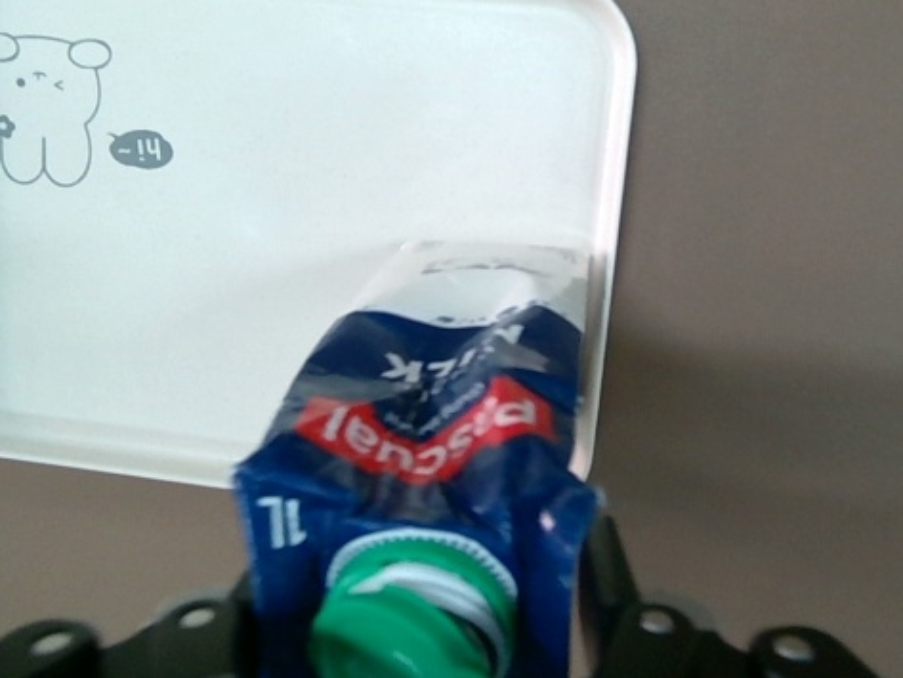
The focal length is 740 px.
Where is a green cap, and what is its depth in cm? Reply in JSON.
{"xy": [411, 659], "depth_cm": 10.7}
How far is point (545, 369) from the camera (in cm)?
14.6
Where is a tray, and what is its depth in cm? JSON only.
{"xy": [230, 247], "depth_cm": 31.1}
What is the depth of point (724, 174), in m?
0.29
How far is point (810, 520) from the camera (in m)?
0.30
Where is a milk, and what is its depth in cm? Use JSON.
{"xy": [422, 436], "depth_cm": 13.5}
